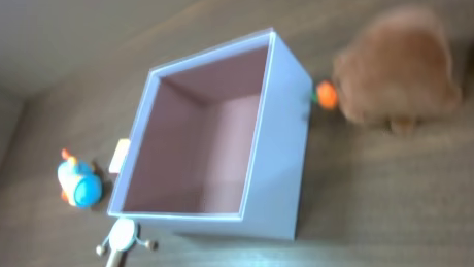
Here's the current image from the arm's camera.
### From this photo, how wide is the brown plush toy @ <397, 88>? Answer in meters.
0.10 m

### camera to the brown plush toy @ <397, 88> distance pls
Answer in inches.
Its depth is about 11 in.

